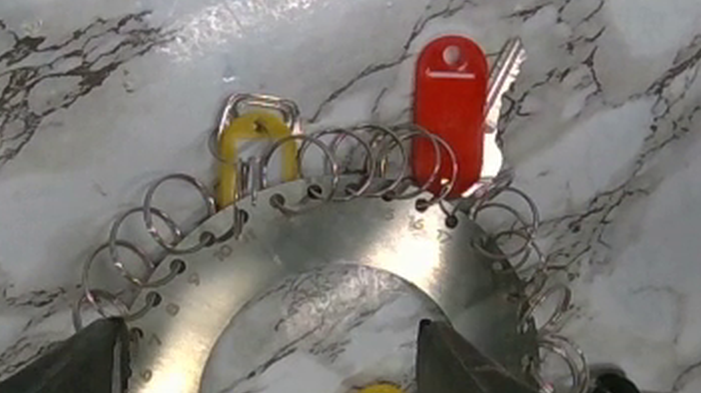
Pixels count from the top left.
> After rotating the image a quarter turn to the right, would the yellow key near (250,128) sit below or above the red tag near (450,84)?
Above
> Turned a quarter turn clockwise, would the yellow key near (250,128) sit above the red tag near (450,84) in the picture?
Yes
